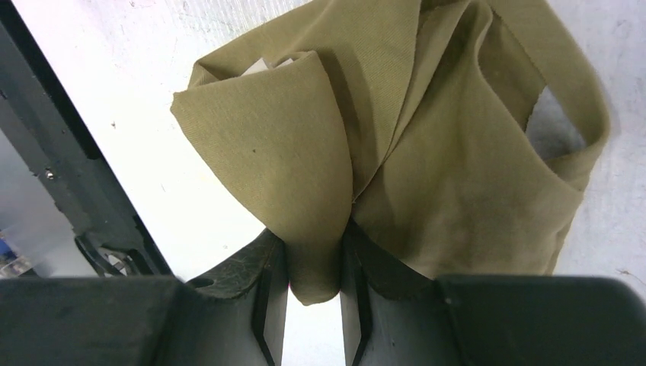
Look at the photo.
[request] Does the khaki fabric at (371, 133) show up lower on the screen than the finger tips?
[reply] No.
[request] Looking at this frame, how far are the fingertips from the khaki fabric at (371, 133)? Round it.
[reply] Distance is 2 in.
